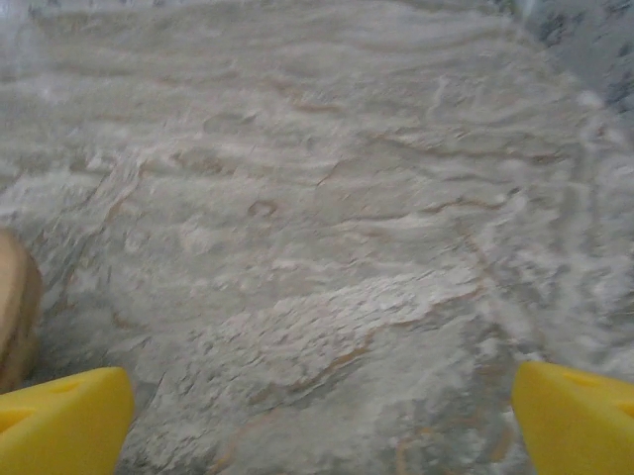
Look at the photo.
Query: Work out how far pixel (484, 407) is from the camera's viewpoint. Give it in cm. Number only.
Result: 13.8
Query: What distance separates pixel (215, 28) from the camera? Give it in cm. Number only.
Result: 32.3
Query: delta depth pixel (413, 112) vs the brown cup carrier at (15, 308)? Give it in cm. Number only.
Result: 14.5
